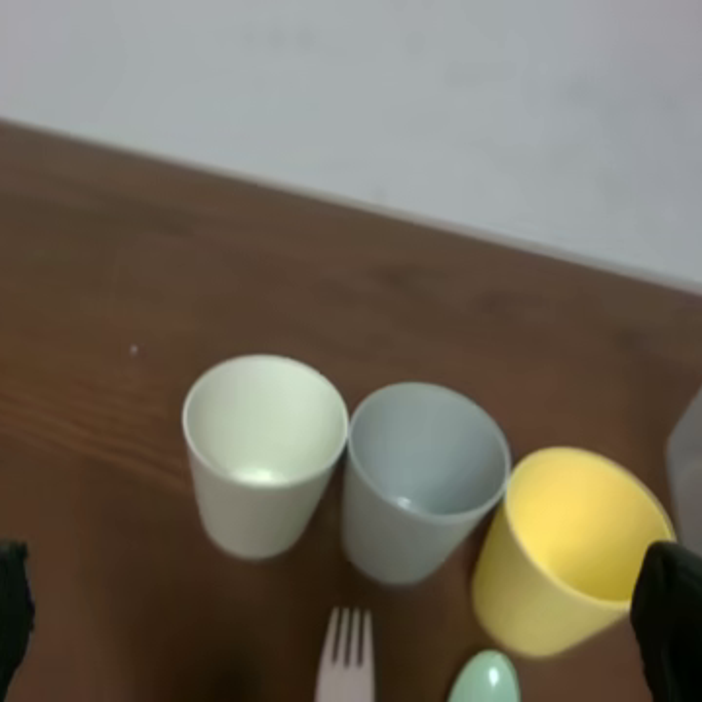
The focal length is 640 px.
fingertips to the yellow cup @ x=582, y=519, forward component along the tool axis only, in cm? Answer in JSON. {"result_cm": 17.7}
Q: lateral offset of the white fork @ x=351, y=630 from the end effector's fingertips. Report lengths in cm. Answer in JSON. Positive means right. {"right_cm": 1.4}
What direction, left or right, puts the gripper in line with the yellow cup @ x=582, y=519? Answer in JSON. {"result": "right"}
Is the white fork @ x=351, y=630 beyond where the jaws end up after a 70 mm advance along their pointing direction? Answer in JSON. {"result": true}
